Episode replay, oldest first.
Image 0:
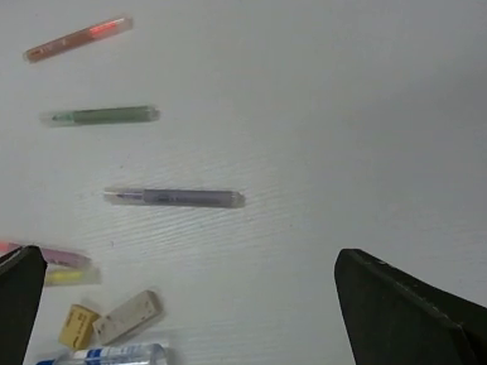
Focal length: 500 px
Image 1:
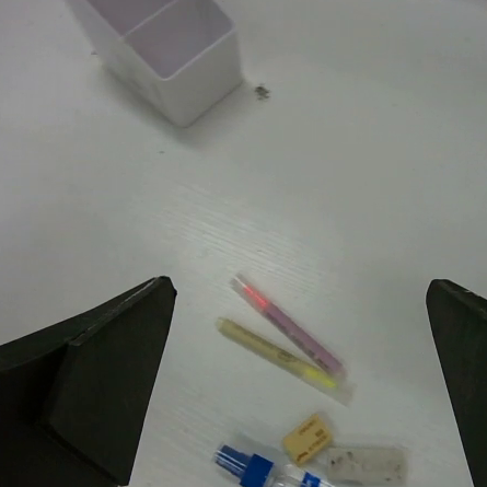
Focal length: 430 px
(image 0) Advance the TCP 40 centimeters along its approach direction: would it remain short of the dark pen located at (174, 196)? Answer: no
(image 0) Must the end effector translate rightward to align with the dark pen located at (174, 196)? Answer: no
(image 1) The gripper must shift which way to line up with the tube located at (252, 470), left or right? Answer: Confirmed: left.
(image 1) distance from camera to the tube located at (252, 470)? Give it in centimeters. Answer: It's roughly 28.9 centimeters from the lens.
